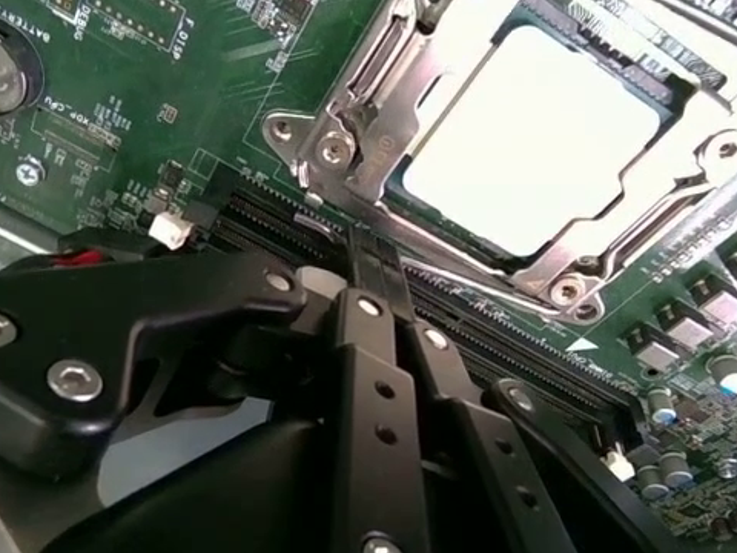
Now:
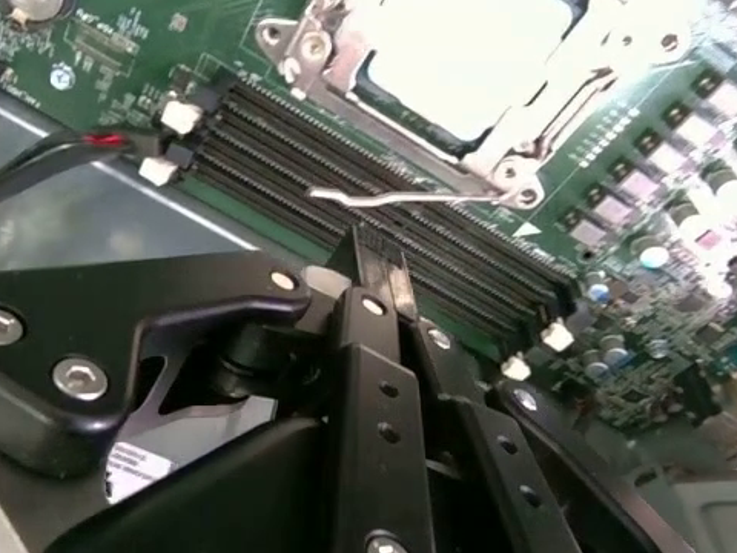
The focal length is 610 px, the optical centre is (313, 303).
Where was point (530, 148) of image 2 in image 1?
[594, 262]
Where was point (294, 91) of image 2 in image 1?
[309, 195]
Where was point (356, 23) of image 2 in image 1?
[389, 124]
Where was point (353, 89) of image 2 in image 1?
[382, 198]
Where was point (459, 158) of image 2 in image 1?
[508, 274]
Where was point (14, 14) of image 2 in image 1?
out of view
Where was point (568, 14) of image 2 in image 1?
[656, 119]
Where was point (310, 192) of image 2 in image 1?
hidden
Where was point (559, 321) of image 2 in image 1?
[618, 449]
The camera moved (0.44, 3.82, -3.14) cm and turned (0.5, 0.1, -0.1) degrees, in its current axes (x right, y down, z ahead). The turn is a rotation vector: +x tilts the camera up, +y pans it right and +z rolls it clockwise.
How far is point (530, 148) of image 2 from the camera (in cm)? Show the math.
In image 1: (594, 262)
Lens distortion: small
Corrected for the turn = (594, 262) rotated by (-0.5, -0.1, 0.1) degrees = (593, 268)
Disparity in y = 268 - 148 = 120 px
Pixels from centre = 268 - 303 = -35 px
Depth = (focal length · move down - pixels from centre · move ahead) / disparity = (610 · 3.82 - (-35) · (-3.14)) / 120 = (2330.2 - 109.9) / 120 = 2220.3 / 120 = 18.5 cm
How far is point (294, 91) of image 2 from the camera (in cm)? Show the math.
In image 1: (309, 195)
Lens distortion: small
Corrected for the turn = (309, 195) rotated by (-0.5, -0.1, 0.1) degrees = (308, 200)
Disparity in y = 200 - 91 = 109 px
Pixels from centre = 200 - 303 = -103 px
Depth = (focal length · move down - pixels from centre · move ahead) / disparity = (610 · 3.82 - (-103) · (-3.14)) / 109 = (2330.2 - 323.42) / 109 = 2006.78 / 109 = 18.4 cm
